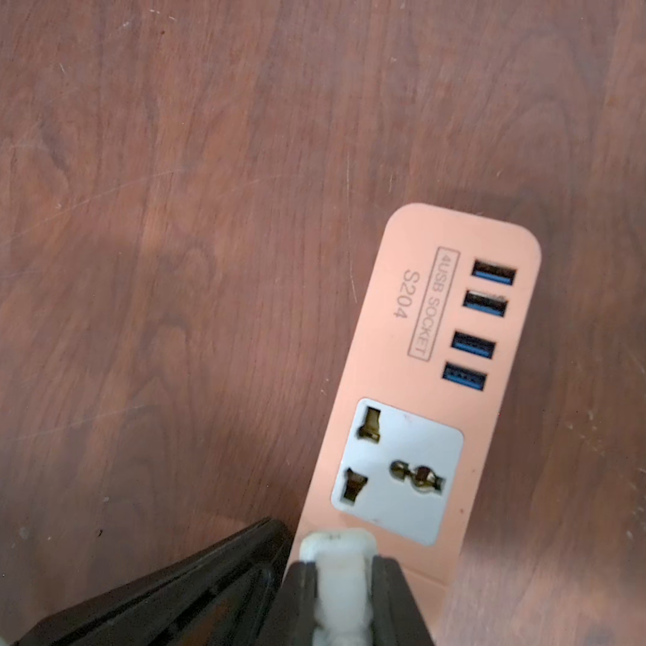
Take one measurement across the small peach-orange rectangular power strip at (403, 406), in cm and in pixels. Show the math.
Real size ≈ 4.6 cm
Opposite edges: (338, 388), (493, 431)
Size in pixels = √((493 − 338)² + (431 − 388)²) = 161 px
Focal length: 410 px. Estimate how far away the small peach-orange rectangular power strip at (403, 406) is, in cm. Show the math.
Depth = focal length × real size / size in pixels = 410 × 4.6 / 161 = 11.7 cm
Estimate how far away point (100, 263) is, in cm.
19.4
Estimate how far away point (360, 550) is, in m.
0.087
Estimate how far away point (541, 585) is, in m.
0.143
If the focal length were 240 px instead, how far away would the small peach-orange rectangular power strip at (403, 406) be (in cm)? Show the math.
Depth = focal length × real size / size in pixels = 240 × 4.6 / 161 = 6.9 cm
